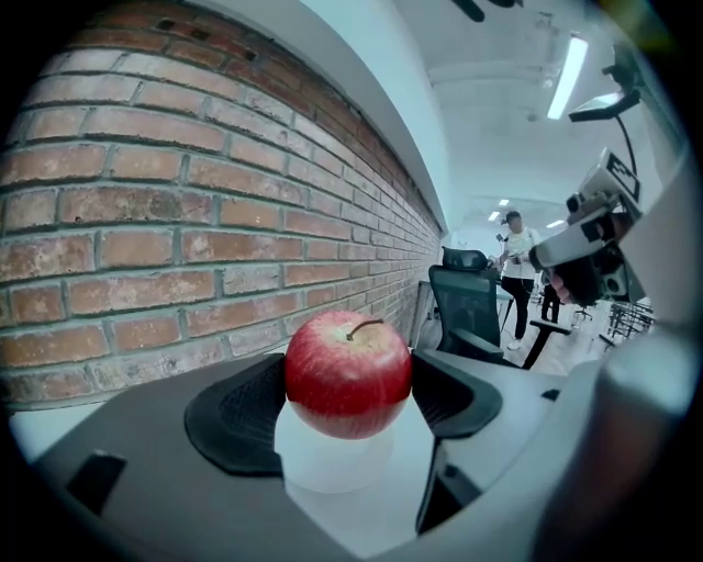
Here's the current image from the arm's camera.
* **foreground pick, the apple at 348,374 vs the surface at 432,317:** apple at 348,374
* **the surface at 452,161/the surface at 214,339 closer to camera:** surface at 214,339
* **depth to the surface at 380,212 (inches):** 25.0
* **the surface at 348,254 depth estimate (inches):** 19.7
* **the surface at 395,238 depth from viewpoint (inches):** 31.9
